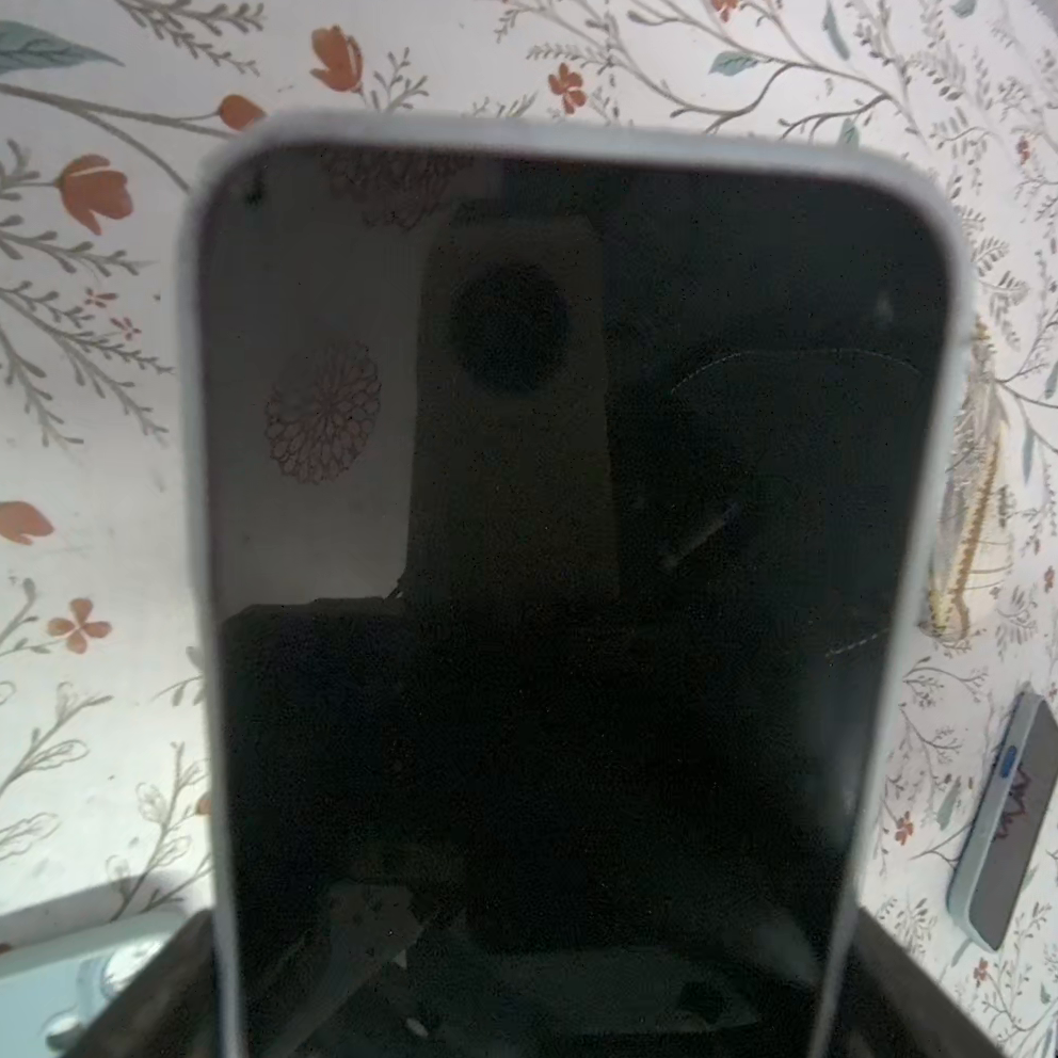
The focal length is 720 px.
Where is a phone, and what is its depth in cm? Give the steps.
Pixel: (1030, 754)
Edge pixels: (970, 936), (1047, 705)
Apparent size = √((1047 - 970)² + (936 - 705)²) = 243 px
Actual size ≈ 14.3 cm
Depth = focal length · actual size / apparent size = 720 · 14.3 / 243 = 42.4 cm
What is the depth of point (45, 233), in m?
0.159
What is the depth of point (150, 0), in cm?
16.7
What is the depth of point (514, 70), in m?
0.221
